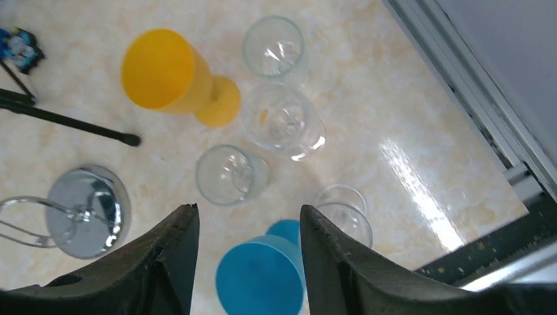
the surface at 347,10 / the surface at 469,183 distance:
27.1 cm
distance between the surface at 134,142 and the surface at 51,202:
16.8 cm
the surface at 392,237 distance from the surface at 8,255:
61.7 cm
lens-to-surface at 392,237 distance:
45.2 cm
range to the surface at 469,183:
43.8 cm
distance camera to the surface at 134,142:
51.4 cm
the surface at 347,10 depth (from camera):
47.7 cm
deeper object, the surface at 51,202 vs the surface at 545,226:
the surface at 51,202
